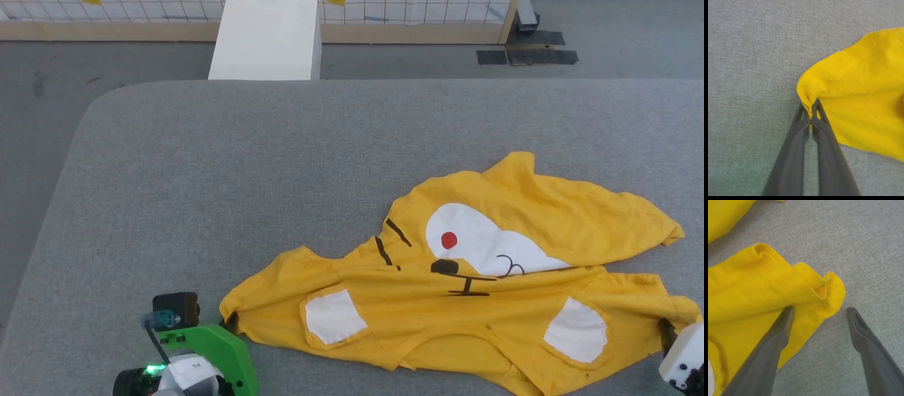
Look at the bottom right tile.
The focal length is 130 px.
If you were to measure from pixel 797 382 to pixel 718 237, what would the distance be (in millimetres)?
137

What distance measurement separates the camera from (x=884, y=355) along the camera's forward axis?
62 mm

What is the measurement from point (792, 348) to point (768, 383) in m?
0.043

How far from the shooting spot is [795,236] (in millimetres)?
116

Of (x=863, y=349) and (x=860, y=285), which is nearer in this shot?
(x=863, y=349)

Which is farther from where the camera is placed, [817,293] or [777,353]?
[817,293]

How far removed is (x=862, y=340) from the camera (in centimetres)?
7.4

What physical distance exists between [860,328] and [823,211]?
0.103 metres

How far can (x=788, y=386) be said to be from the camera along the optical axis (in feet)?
0.342

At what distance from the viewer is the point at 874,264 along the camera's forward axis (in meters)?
0.107

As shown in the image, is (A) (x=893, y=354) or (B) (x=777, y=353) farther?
(A) (x=893, y=354)

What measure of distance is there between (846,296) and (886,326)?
40mm

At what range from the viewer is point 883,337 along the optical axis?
102mm

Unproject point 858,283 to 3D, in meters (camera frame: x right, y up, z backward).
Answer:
(0.042, 0.011, -0.107)

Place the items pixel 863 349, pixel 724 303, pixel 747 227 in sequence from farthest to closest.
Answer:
pixel 747 227
pixel 724 303
pixel 863 349

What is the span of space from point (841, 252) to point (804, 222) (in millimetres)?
42

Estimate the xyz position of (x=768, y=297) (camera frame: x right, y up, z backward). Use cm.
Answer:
(-2.6, 0.0, -9.5)

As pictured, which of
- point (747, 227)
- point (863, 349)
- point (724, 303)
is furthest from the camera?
point (747, 227)

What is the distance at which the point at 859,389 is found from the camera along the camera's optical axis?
101 mm

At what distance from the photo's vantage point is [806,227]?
11.6 cm

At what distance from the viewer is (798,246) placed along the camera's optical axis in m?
0.114

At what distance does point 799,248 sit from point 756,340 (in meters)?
0.083

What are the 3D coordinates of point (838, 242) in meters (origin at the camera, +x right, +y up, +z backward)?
(0.027, 0.047, -0.111)
